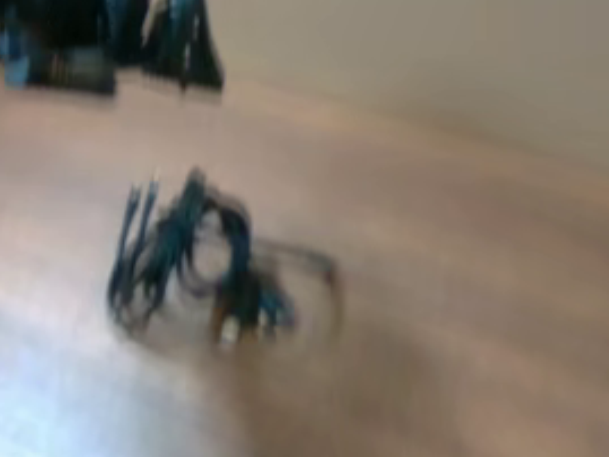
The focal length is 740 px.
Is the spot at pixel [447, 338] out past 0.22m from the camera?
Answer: yes
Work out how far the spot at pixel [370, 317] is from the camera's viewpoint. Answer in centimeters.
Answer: 56.4cm
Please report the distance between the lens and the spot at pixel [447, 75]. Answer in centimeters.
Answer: 70.3cm
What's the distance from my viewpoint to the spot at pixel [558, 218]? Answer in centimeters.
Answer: 63.7cm
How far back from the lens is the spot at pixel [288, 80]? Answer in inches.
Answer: 32.0in
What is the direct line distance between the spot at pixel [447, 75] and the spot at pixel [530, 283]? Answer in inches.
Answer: 9.1in
